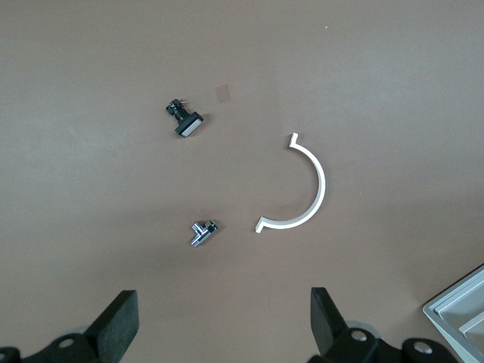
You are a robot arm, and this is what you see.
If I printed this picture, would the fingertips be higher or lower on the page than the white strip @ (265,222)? lower
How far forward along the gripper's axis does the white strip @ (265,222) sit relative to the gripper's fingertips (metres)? 0.374 metres
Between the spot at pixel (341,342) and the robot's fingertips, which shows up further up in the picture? the robot's fingertips
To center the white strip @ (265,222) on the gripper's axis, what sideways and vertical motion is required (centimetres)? right: 4.8 centimetres, down: 4.0 centimetres
